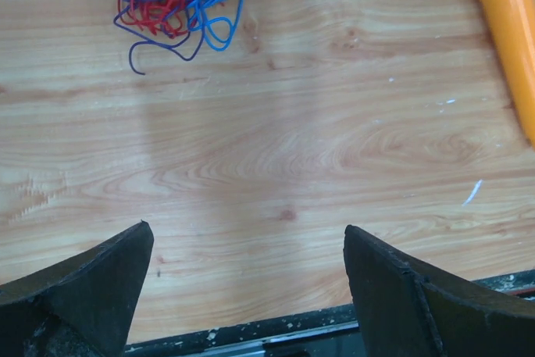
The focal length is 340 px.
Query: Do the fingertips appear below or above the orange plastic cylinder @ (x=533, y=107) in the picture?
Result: below
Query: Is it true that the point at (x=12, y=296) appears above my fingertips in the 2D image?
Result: no
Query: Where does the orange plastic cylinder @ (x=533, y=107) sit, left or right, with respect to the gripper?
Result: right
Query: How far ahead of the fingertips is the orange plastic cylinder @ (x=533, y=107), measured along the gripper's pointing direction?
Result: 18.6 cm
